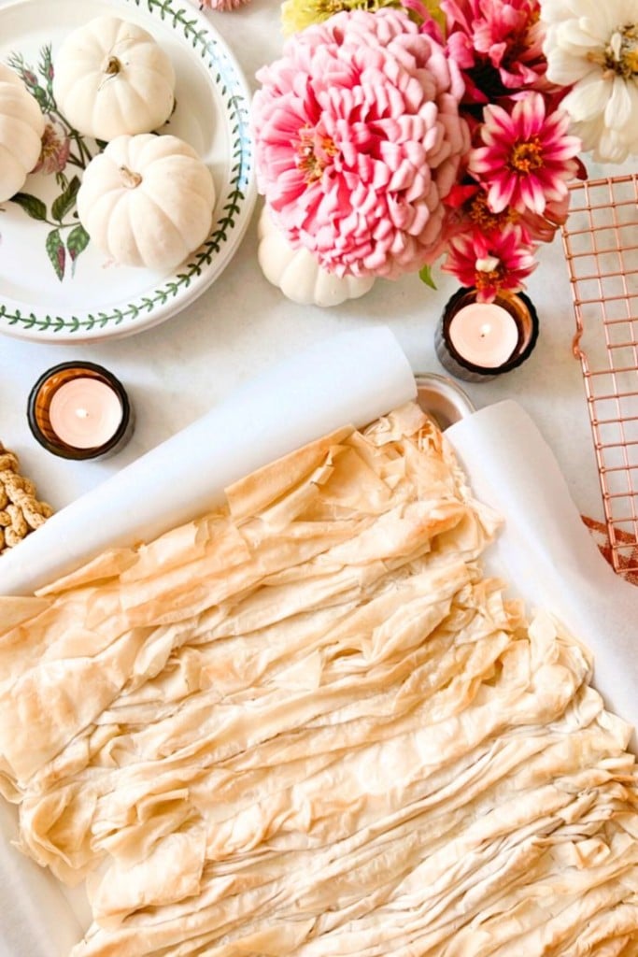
Before I pick it up, is the lit tea light candle at x=79, y=411 wider than 0.023 meters?
Answer: yes
Please work out how wide the magenta flower with yellow center at x=524, y=155 is. Reply in plain English.
Answer: Side to side, the width of the magenta flower with yellow center at x=524, y=155 is about 0.047 meters.
Edge to edge, how wide is the white mini pumpkin at x=148, y=201? Reply in plain English.
Answer: The width across the white mini pumpkin at x=148, y=201 works out to 0.076 meters.
How much is the distance from the magenta flower with yellow center at x=524, y=155 to the lit tea light candle at x=79, y=411? Reply in plain English.
Answer: Taking depth into account, the magenta flower with yellow center at x=524, y=155 and the lit tea light candle at x=79, y=411 are 0.320 meters apart.
Is it the magenta flower with yellow center at x=524, y=155 or the lit tea light candle at x=79, y=411 that's closer to the camera? Reply in plain English.
Answer: Of the magenta flower with yellow center at x=524, y=155 and the lit tea light candle at x=79, y=411, the one in front from the camera's view is the magenta flower with yellow center.
Tell me the distance from the viewpoint to the white mini pumpkin at x=148, y=201. Reply in plain English.
Answer: The range from the camera to the white mini pumpkin at x=148, y=201 is 0.678 meters.
